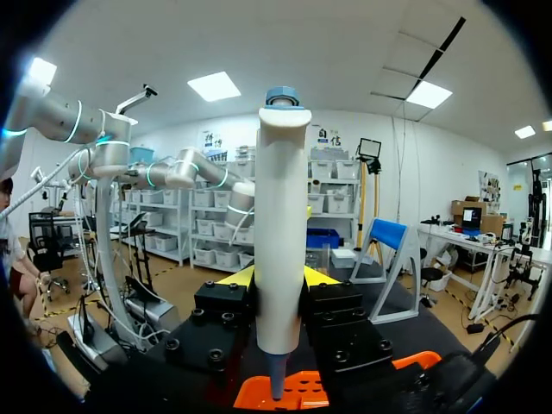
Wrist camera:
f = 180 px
I want to know how far the surface at 409,323 is from the camera. Answer in m. No need to be exact. Answer: around 0.3 meters
what depth is the surface at 383,140 at
Answer in m. No need to be exact. Answer: around 2.5 meters
Which is the more distant of the surface at 215,113 and the surface at 166,103? Answer: the surface at 215,113
Which of the surface at 366,257 and the surface at 319,57 is at the greater distance from the camera? Answer: the surface at 319,57
Straight-line distance, the surface at 215,113 to the surface at 409,323? Answer in m. No need to be exact. Answer: around 3.6 meters
